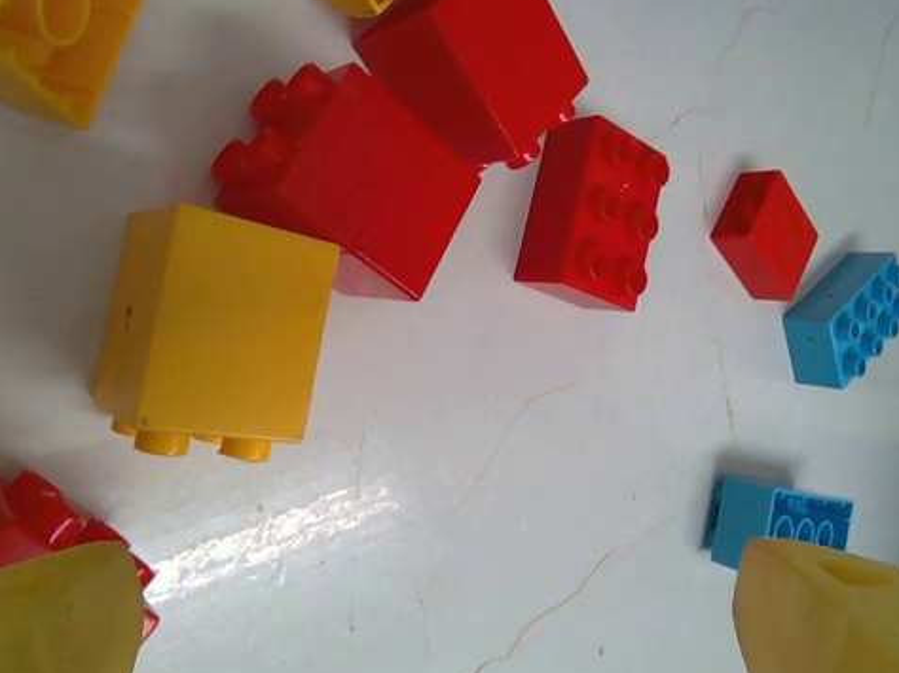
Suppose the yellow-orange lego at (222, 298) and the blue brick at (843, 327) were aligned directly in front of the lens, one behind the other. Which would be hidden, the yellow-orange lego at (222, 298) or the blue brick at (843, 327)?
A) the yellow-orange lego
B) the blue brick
B
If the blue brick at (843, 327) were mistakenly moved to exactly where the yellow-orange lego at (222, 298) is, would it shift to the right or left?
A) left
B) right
A
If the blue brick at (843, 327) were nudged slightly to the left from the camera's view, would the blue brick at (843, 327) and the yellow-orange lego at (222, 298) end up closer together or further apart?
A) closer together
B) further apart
A
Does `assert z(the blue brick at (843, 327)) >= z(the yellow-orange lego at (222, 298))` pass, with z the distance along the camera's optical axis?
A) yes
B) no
A
